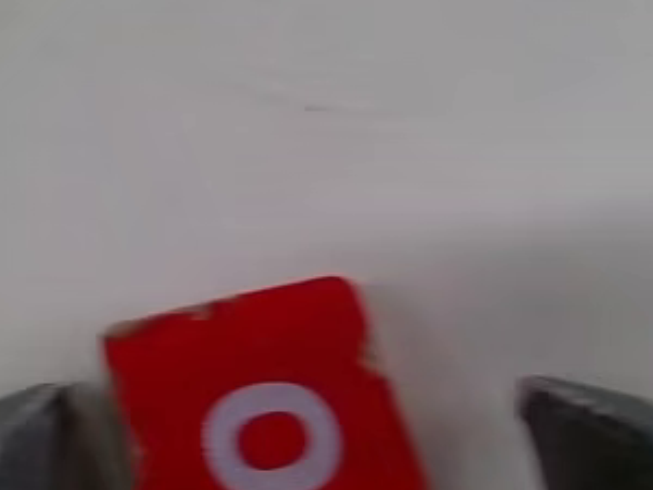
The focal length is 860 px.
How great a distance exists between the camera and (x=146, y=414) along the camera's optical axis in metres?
0.095

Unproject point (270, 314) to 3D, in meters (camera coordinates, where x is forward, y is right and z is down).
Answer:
(0.103, -0.007, 0.008)

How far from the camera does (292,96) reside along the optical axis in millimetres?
126

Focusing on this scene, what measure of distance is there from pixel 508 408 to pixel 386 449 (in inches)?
0.85

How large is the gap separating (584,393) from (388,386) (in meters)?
0.021

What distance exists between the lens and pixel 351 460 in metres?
0.096

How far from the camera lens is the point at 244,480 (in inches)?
3.69

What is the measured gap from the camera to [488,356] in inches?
4.50

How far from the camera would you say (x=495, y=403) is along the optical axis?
0.112 meters

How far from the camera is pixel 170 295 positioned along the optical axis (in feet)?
0.369

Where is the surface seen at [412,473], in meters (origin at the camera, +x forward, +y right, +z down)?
(0.097, 0.010, 0.026)

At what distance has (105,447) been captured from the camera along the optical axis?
0.340ft

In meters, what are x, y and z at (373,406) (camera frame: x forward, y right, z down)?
(0.100, 0.005, 0.019)

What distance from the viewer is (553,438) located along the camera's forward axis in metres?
0.096

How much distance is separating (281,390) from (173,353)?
0.013m
